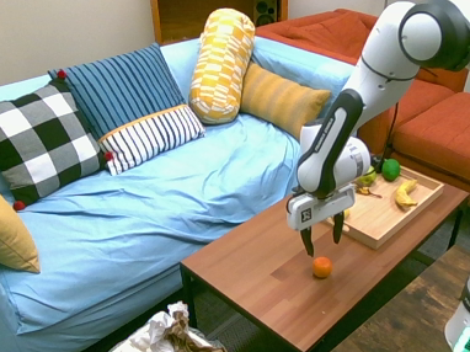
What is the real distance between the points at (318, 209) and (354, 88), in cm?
37.2
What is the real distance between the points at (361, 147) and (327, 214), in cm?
22.4
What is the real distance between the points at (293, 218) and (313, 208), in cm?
6.0
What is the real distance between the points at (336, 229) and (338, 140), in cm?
38.1
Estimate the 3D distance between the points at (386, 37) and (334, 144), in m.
0.22
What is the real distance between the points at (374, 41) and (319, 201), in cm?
44.2
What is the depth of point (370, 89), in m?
0.90
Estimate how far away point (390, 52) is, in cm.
85.2
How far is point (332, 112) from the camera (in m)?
0.95
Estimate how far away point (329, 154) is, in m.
0.98
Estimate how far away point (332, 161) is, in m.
0.99
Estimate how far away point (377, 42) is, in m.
0.86
